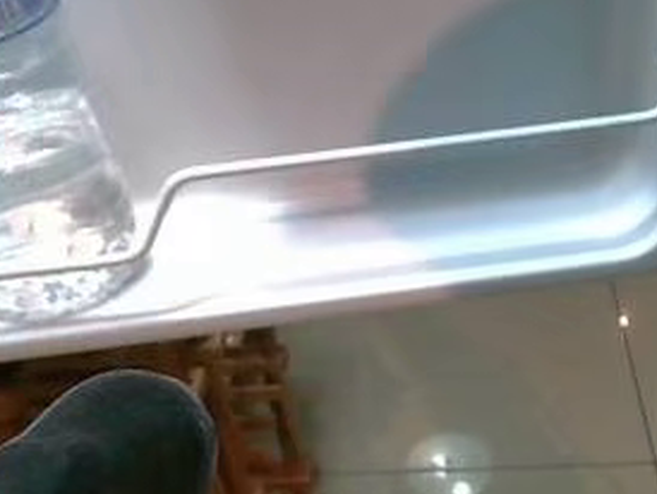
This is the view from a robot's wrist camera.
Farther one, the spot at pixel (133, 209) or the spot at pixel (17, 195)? the spot at pixel (133, 209)
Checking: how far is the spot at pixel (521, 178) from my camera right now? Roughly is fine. 34 centimeters
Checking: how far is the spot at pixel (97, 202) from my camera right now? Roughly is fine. 33 centimeters
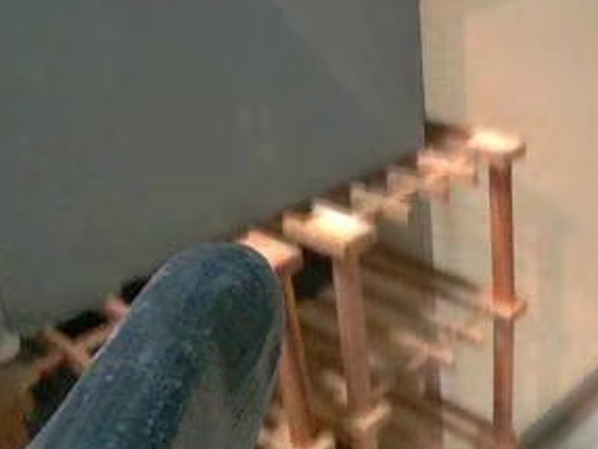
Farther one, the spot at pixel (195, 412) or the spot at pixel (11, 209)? the spot at pixel (11, 209)
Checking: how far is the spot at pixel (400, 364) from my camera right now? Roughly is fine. 77 centimeters
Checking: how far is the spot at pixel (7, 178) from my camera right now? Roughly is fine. 51 centimeters
